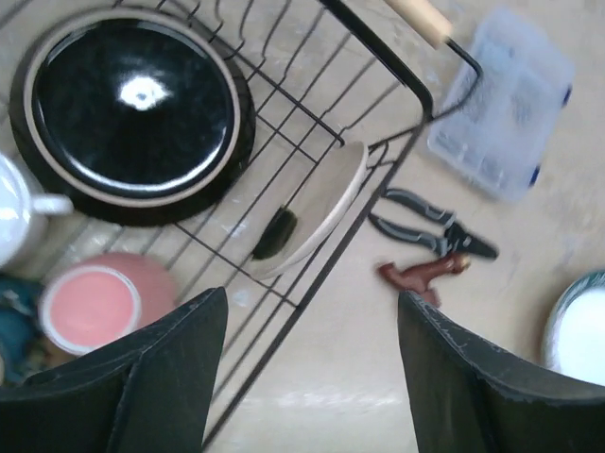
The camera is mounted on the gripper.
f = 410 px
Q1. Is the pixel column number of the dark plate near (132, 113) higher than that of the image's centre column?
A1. no

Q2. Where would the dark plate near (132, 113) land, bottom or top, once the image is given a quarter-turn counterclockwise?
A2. bottom

